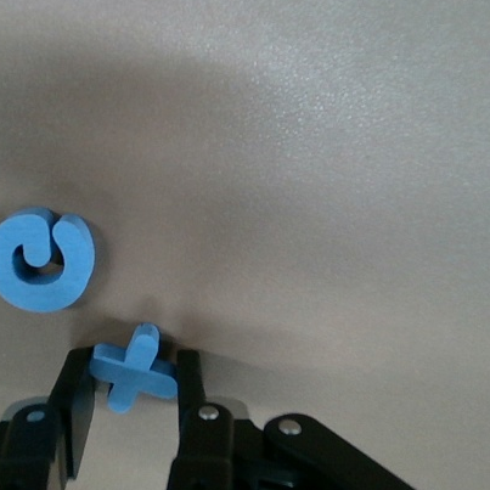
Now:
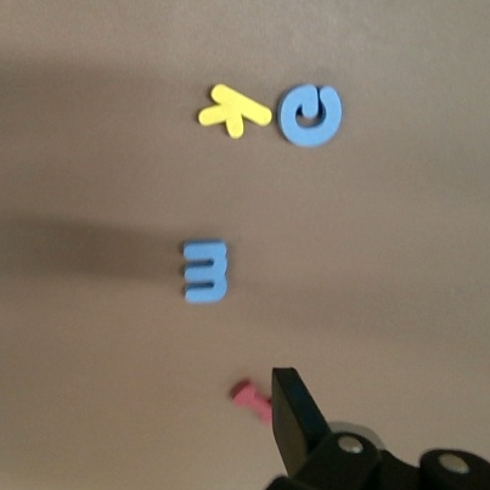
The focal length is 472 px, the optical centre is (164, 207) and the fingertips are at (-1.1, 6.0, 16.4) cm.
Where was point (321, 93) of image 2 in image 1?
[55, 229]
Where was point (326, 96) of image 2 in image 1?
[64, 235]
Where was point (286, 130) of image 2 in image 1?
out of view
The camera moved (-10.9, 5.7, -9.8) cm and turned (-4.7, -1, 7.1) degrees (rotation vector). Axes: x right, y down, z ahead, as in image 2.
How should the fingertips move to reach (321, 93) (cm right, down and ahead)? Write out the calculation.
Same point in image 1: (55, 229)
Lens distortion: small
With the camera's turn undone = (55, 229) rotated by (4.7, 1, -7.1) degrees = (65, 203)
Disparity in x = 65 - 321 = -256 px
Pixels from centre = 65 - 164 = -99 px
Depth = (focal length × move right - pixels from centre × move ahead) / disparity = (472 × (-10.9) - (-99) × (-9.8)) / (-256) = (-5144.8 - 970.2) / (-256) = -6115 / (-256) = 23.9 cm
Right of the camera = (x - centre x) × depth / focal length = (321 - 164) × 23.9 / 472 = 7.9 cm
Down from the camera = (y - centre y) × depth / focal length = (93 - 207) × 23.9 / 472 = -5.8 cm
From the fingertips = (right, down, depth) - fingertips = (7.9, -5.8, 23.9) - (-1.1, 6.0, 16.4) = (9.0, -11.8, 7.5) cm
Would the fingertips close on that exact spot? no
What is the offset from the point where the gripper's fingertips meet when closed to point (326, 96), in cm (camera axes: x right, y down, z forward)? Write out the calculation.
Same point in image 1: (64, 235)
Lens distortion: small
With the camera's turn undone = (64, 235) rotated by (4.7, 1, -7.1) degrees = (75, 208)
Disparity in x = 75 - 326 = -251 px
Pixels from centre = 75 - 164 = -89 px
Depth = (focal length × move right - pixels from centre × move ahead) / disparity = (472 × (-10.9) - (-89) × (-9.8)) / (-251) = (-5144.8 - 872.2) / (-251) = -6017 / (-251) = 24.0 cm
Right of the camera = (x - centre x) × depth / focal length = (326 - 164) × 24.0 / 472 = 8.2 cm
Down from the camera = (y - centre y) × depth / focal length = (96 - 207) × 24.0 / 472 = -5.6 cm
From the fingertips = (right, down, depth) - fingertips = (8.2, -5.6, 24.0) - (-1.1, 6.0, 16.4) = (9.3, -11.6, 7.6) cm
Would the fingertips close on that exact spot? no
